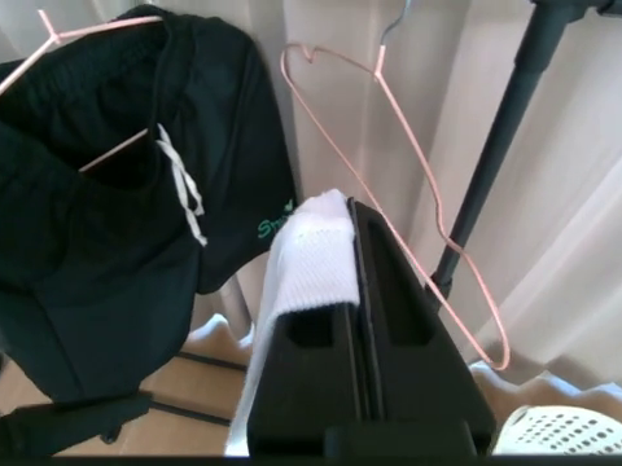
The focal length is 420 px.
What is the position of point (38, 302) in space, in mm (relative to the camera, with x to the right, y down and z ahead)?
(-330, 84, 509)

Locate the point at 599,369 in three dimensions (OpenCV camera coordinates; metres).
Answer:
(0.789, 0.374, 1.146)

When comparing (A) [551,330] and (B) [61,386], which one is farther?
(A) [551,330]

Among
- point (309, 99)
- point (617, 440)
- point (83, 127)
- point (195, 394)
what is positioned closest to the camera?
point (83, 127)

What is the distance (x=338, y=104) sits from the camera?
2.028ft

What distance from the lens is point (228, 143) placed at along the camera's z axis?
0.544 m

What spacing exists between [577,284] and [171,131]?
82.2cm

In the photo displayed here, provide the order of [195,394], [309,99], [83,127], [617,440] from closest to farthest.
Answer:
[83,127] < [309,99] < [617,440] < [195,394]

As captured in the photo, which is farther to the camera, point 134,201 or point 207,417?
point 207,417

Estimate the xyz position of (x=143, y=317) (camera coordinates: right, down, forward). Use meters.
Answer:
(-0.255, 0.129, 0.641)

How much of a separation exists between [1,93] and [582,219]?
2.653 feet

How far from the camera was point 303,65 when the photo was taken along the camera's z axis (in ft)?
1.830

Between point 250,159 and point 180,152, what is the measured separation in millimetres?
132

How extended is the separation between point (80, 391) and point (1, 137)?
1.320 ft

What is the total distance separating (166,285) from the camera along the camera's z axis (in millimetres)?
637

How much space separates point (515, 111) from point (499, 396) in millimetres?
1186

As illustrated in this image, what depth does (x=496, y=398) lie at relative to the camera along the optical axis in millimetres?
1247

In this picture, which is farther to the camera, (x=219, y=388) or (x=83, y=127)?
(x=219, y=388)

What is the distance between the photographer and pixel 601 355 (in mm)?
1077

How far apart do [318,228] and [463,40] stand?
0.452 m

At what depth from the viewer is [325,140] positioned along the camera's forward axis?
26.44 inches

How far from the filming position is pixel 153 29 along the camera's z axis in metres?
0.433

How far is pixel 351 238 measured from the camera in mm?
107
